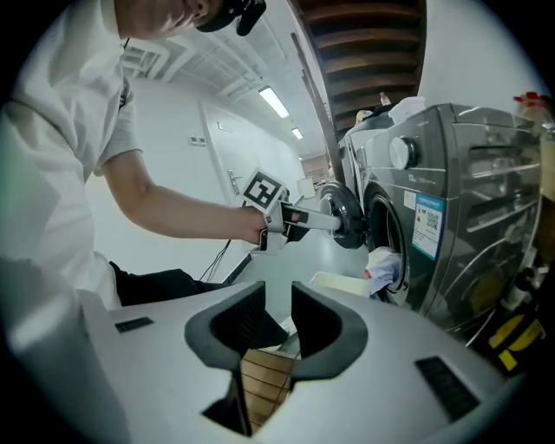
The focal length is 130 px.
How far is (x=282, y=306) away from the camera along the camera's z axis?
0.836 metres

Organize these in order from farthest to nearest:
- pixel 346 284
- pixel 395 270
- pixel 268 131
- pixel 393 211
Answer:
1. pixel 268 131
2. pixel 346 284
3. pixel 395 270
4. pixel 393 211

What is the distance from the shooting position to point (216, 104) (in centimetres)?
139.6

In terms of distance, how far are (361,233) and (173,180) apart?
1.415 m

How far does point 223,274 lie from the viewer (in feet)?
3.946

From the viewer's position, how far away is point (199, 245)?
3.425ft

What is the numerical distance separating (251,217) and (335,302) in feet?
0.658

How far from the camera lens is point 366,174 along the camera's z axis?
45.6 centimetres

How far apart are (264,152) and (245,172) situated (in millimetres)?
975

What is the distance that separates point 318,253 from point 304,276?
1.178 ft

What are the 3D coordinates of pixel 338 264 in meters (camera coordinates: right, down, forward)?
(0.537, 0.401, 1.080)

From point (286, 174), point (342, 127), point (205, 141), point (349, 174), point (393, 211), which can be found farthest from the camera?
point (286, 174)

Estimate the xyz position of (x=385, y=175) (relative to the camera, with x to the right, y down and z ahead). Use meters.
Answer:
(0.289, -0.120, 0.287)

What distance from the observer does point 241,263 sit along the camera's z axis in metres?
1.447

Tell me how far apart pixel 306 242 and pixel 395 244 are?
3.883ft

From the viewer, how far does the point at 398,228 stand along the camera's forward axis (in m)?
0.285

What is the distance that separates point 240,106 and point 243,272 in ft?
9.153

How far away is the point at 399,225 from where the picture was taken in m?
0.276

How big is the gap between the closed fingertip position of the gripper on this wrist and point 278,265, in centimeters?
131.5

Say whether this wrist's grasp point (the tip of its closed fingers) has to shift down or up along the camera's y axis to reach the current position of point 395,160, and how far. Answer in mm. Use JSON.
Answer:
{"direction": "up", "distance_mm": 174}

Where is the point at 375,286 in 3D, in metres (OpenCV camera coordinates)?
(0.434, 0.299, 0.475)

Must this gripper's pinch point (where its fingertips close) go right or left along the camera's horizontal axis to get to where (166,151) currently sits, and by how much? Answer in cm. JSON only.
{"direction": "left", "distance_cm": 94.1}

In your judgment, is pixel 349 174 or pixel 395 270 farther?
pixel 349 174

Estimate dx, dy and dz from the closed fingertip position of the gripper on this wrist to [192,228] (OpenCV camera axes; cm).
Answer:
(-15.7, -3.7, 11.9)

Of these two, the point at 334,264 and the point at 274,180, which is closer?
the point at 274,180

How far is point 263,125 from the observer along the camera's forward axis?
2713mm

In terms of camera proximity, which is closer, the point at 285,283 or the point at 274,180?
the point at 274,180
